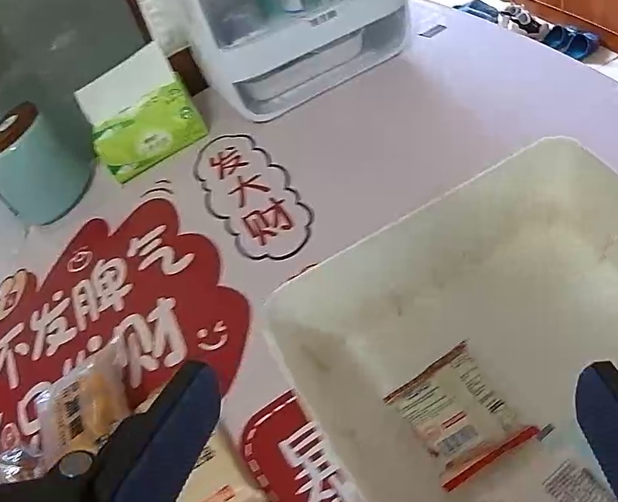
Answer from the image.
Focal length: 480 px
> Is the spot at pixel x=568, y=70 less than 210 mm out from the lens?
no
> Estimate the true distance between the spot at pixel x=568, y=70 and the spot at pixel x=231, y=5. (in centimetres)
38.4 cm
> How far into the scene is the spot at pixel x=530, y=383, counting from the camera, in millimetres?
276 mm
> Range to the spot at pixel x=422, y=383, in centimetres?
29.5 cm
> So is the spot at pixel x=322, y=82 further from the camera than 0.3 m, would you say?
yes
